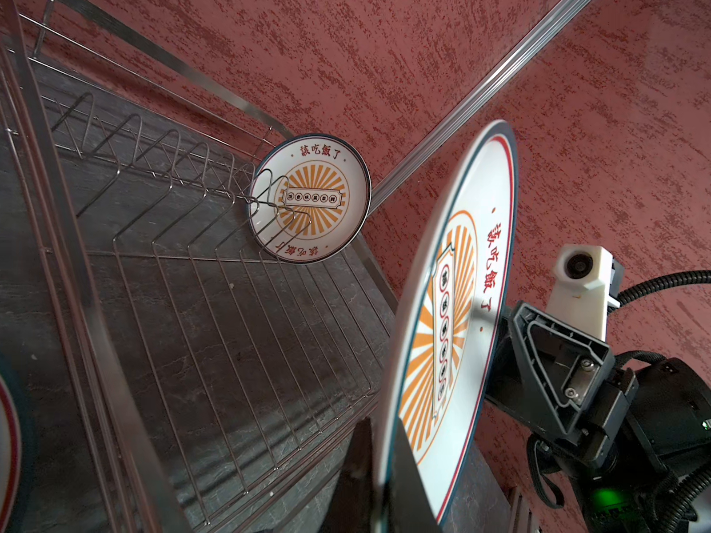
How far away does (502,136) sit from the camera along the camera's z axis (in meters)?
0.127

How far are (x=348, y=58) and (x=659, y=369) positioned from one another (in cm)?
58.1

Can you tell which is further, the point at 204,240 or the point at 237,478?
the point at 204,240

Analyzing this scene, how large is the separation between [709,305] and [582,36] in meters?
0.587

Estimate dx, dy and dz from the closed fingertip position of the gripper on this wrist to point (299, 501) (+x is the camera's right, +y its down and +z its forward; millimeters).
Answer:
(-55, 142, 173)

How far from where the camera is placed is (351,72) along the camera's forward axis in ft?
1.830

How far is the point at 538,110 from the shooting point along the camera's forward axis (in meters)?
0.673

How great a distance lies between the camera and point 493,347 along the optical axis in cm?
21.4

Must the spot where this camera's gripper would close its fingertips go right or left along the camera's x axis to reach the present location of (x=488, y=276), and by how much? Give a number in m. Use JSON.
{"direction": "right", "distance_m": 0.083}

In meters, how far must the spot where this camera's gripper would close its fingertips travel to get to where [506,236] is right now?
0.148

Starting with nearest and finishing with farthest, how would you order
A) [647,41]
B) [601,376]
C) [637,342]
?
[601,376]
[637,342]
[647,41]

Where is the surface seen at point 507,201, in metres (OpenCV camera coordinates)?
(0.090, -0.036, 0.172)

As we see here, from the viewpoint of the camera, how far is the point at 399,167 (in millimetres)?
831

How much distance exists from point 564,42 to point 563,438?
85.0cm

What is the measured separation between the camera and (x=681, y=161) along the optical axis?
52.0 centimetres

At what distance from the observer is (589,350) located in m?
0.165

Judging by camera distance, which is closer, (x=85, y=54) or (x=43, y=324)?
(x=43, y=324)

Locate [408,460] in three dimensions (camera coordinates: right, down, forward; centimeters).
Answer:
(1.3, 4.5, 7.4)

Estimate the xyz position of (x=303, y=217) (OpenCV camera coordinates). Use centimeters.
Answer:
(-7.2, -6.4, 42.8)

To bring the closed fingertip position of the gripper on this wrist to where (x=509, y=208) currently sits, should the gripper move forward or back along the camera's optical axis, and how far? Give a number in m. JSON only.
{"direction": "forward", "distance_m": 0.082}

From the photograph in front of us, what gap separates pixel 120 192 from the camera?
1.065 ft

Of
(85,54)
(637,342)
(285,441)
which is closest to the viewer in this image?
(285,441)

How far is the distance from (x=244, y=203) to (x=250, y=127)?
0.167 metres

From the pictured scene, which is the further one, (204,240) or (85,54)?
(85,54)

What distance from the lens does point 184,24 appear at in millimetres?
411

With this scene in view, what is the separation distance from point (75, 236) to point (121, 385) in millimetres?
71

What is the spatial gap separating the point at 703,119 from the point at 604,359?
26.99 inches
